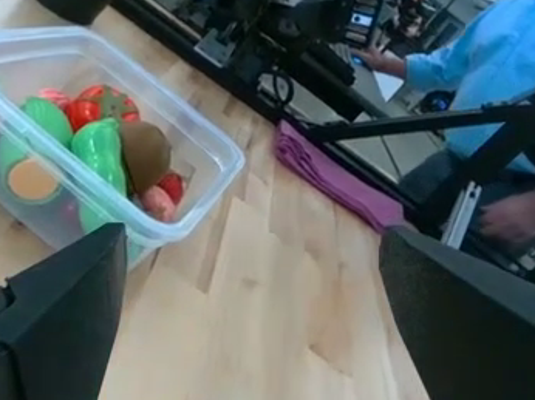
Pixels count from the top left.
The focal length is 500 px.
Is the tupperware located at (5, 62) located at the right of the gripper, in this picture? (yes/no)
no
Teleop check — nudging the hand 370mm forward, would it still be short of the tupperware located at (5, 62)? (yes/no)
no
